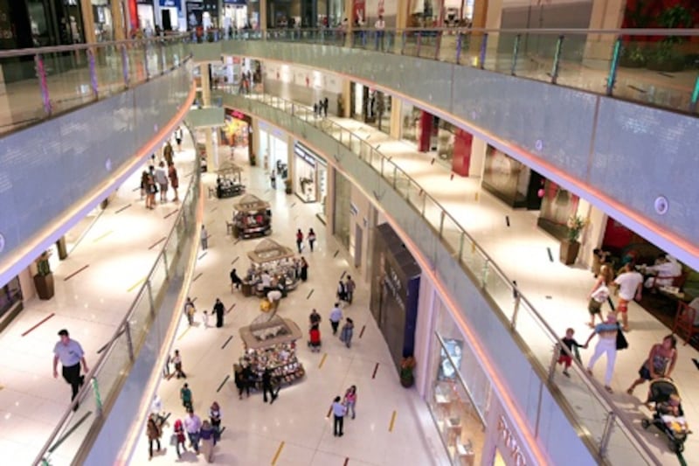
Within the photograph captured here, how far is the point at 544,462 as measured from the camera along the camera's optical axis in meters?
6.64

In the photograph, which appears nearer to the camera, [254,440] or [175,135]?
[254,440]

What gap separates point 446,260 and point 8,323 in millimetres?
8338

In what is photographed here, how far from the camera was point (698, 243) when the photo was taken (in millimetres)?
5207

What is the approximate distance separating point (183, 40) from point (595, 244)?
13539mm

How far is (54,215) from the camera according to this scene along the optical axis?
21.0ft

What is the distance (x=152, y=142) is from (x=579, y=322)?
823cm

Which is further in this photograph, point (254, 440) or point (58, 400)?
point (254, 440)

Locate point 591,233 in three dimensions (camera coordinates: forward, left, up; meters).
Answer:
(11.60, -4.95, 0.00)

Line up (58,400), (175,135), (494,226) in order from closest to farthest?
(58,400) < (494,226) < (175,135)

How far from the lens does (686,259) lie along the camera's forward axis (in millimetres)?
5285

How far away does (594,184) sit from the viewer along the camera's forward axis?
6980 millimetres

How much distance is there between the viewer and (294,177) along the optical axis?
110 ft

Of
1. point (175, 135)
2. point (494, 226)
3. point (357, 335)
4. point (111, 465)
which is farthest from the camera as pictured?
point (175, 135)

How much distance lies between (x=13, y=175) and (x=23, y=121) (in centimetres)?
73

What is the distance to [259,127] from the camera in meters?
37.8

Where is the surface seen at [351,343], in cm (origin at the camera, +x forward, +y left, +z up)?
(1861, -7, -362)

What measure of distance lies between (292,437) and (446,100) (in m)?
9.00

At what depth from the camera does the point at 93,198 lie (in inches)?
289

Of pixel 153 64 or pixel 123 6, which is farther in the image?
pixel 123 6

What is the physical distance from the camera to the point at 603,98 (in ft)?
22.2

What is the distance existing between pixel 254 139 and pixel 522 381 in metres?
34.3

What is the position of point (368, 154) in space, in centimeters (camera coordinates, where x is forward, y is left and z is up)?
(1692, -56, 235)
